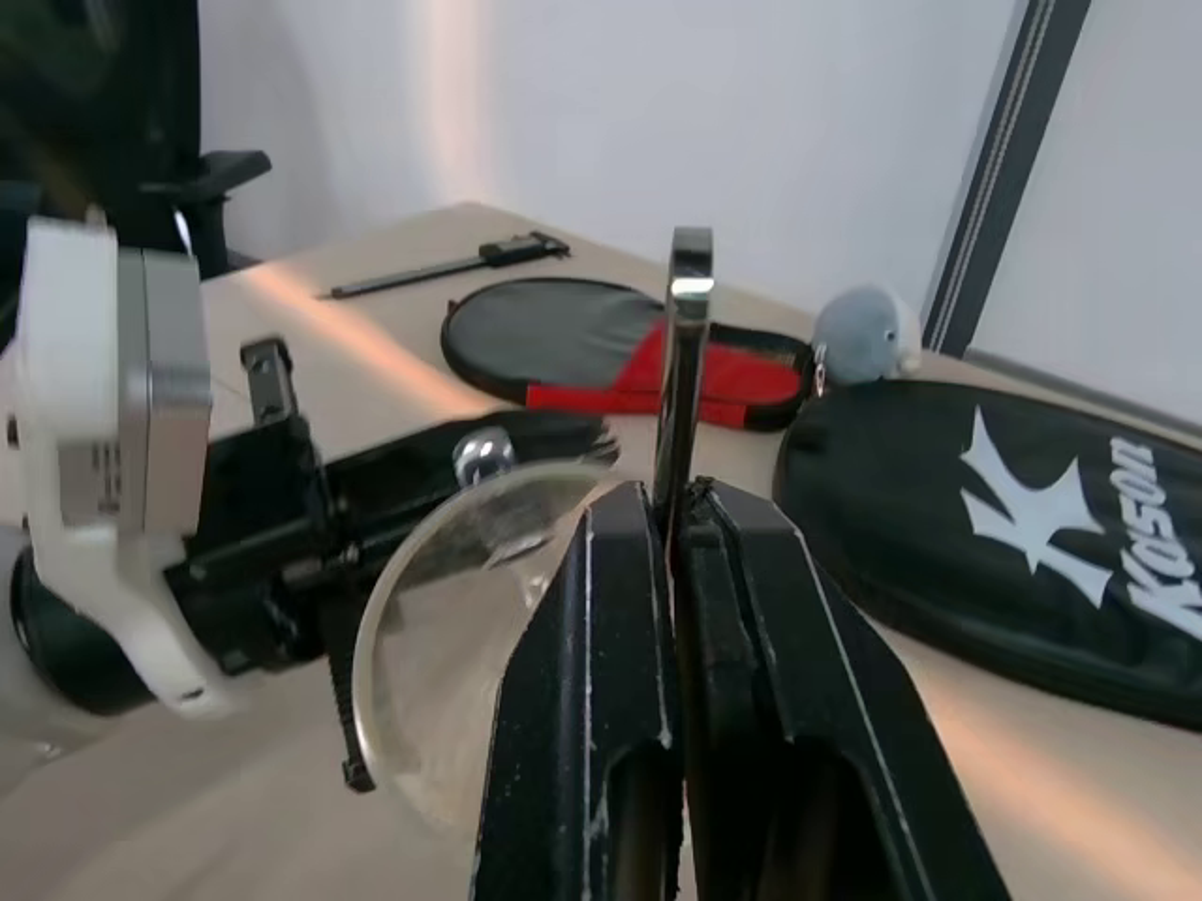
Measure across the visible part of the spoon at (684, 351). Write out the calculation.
True size: about 3.3 cm
Opposite edges: (669, 534), (695, 227)
Size in the image = sqrt((695 - 669)^2 + (534 - 227)^2) = 308 px
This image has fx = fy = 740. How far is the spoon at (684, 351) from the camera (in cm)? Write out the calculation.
Distance = focal length * true size / size in the image = 740 * 3.3 / 308 = 7.9 cm
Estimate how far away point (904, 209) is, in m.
0.760
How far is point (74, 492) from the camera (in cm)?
13.5
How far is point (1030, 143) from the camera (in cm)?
65.3
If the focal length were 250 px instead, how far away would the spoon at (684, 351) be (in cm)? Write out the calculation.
Distance = focal length * true size / size in the image = 250 * 3.3 / 308 = 2.7 cm
